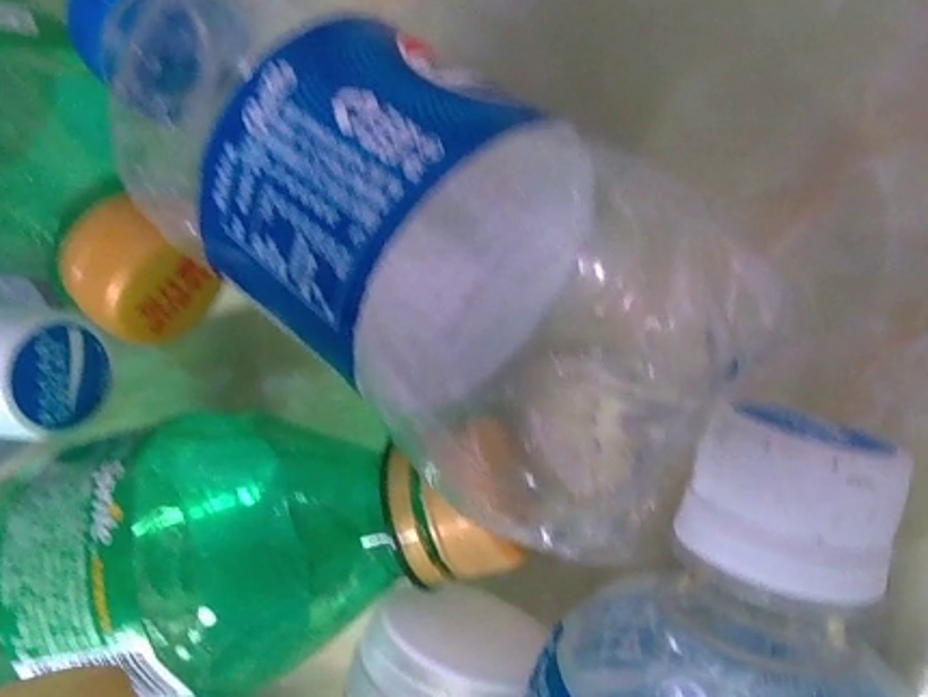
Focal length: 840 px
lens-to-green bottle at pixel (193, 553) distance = 6.0 in
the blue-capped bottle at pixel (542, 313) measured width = 1.9 in
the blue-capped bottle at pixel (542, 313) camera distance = 4.6 in
